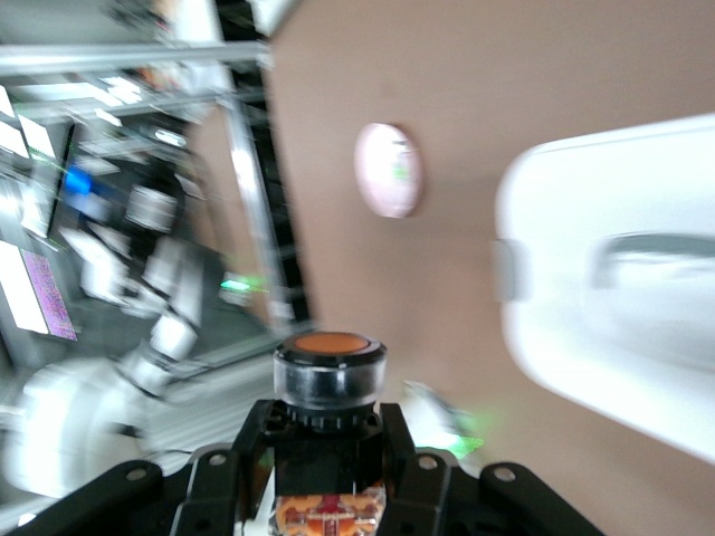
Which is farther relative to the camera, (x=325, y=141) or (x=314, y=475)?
(x=325, y=141)

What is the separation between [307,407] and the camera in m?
0.139

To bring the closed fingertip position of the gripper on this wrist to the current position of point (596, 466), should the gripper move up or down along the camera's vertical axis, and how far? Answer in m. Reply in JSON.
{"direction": "down", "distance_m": 0.215}

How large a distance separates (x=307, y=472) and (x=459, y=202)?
630 millimetres

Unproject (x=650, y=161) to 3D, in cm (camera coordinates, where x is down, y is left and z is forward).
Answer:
(-7.4, -19.9, 29.4)

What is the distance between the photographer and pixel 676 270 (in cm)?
29.6

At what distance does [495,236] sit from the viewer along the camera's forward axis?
0.658 m

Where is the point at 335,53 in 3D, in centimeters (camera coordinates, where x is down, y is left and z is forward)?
(-47.7, 5.4, 94.6)

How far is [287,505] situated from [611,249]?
1.023 feet

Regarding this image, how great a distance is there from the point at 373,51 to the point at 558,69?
41.8 centimetres

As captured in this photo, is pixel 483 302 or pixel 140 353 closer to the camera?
pixel 140 353

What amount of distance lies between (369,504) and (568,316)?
31.8 centimetres

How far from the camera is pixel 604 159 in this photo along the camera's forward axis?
0.323m

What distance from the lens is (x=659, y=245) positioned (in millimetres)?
302

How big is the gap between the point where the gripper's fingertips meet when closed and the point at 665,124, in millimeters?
293

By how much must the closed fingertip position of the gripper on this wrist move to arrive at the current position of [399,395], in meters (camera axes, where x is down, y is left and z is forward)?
(0.260, -0.109, 0.930)

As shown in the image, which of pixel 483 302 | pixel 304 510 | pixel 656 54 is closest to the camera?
pixel 304 510

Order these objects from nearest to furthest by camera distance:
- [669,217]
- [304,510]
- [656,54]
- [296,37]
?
[304,510], [669,217], [656,54], [296,37]

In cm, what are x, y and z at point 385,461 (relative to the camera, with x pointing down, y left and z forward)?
(5.9, -0.8, 13.1)

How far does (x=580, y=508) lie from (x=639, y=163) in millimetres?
570

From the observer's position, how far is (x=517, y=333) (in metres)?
0.453

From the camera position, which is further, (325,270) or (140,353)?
(325,270)

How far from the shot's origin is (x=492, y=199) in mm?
646

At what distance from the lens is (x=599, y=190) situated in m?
0.332

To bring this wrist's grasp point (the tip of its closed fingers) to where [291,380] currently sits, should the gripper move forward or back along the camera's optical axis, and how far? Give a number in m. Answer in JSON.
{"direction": "back", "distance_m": 0.023}

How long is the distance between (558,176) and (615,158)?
0.167 feet

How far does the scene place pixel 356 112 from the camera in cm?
92.7
